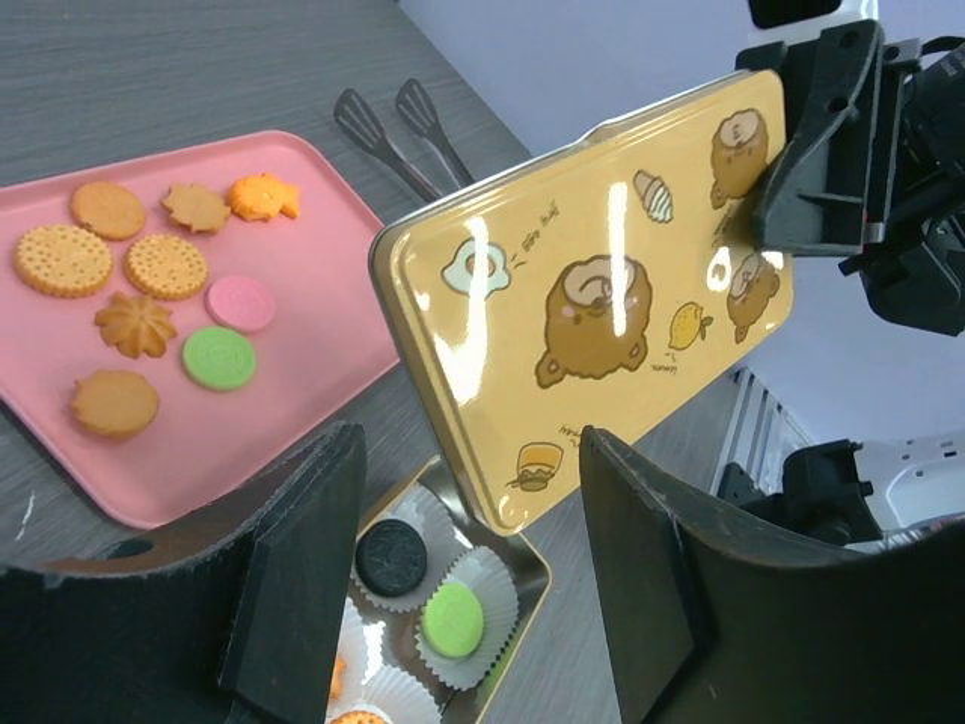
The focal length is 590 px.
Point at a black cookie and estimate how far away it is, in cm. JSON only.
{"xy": [392, 555], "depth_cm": 36.4}
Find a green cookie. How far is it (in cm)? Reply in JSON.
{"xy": [450, 619], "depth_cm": 36.8}
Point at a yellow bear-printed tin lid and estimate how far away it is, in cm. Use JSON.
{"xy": [603, 302], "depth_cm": 20.6}
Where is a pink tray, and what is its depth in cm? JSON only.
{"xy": [302, 408], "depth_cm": 39.4}
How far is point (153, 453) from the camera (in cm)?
32.5
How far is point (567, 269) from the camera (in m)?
0.194
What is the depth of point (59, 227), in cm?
34.7
